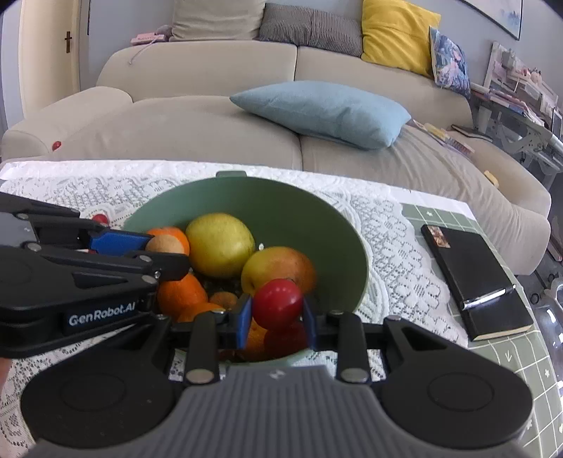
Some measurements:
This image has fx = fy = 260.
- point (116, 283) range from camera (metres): 0.089
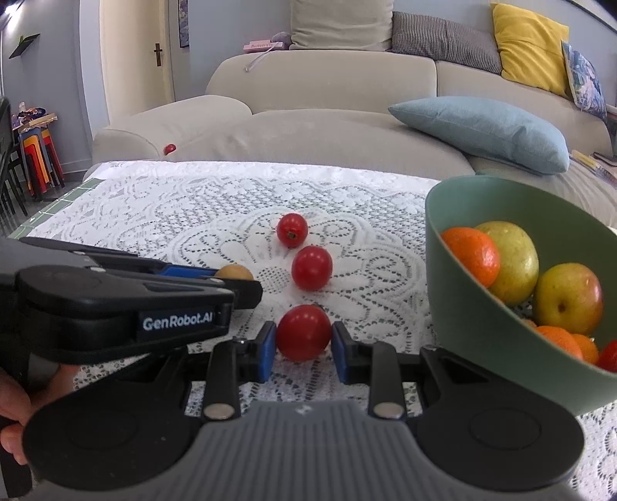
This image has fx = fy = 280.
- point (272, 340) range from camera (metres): 0.122
